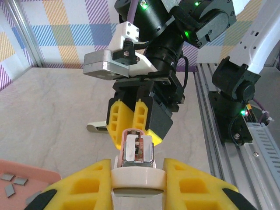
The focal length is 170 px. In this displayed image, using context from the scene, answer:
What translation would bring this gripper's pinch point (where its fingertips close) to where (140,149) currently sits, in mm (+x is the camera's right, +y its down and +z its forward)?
(1, -11, 1)

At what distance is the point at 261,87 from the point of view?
0.56 meters

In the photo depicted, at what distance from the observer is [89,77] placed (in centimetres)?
67.7

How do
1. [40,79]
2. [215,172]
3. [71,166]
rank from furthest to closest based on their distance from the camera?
[40,79]
[71,166]
[215,172]

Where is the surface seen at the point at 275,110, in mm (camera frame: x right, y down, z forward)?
(383, 14, 472)

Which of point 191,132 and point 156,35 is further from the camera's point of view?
point 191,132

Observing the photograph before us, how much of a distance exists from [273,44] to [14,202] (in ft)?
1.90

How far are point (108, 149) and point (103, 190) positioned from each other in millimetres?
352

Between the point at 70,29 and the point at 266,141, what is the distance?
778mm

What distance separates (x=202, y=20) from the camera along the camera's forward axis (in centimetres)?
23.7

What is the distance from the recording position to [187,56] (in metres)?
0.71

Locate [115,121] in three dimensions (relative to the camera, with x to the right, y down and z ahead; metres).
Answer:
(-0.029, 0.021, 0.228)

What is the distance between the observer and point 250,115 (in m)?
0.47

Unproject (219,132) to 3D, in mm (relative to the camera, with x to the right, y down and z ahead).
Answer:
(200, 66, 419)

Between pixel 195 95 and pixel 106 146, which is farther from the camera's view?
pixel 195 95

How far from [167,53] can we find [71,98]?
42.3 cm

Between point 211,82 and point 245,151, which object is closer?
point 245,151

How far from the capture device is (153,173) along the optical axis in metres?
0.07

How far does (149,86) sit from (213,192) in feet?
0.51

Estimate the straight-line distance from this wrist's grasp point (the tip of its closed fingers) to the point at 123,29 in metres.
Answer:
0.14

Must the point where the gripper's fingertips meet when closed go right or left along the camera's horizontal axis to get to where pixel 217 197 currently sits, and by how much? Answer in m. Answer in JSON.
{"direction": "right", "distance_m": 0.026}

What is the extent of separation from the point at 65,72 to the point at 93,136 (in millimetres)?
408

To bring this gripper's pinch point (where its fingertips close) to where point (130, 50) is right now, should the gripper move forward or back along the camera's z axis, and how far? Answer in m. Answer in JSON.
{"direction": "forward", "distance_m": 0.086}

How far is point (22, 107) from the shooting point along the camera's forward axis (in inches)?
21.59

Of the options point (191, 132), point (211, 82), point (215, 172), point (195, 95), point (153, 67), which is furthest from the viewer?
point (211, 82)

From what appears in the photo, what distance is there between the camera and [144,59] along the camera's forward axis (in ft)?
0.67

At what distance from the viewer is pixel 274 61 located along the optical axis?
64.0 cm
